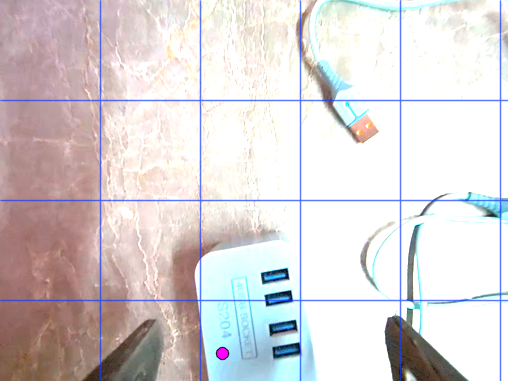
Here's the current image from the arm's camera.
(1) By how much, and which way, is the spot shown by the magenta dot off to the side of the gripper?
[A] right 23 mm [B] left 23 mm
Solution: [B] left 23 mm
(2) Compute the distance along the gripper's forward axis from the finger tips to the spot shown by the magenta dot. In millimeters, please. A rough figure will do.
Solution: 9 mm
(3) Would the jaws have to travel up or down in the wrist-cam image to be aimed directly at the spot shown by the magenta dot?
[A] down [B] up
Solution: [A] down
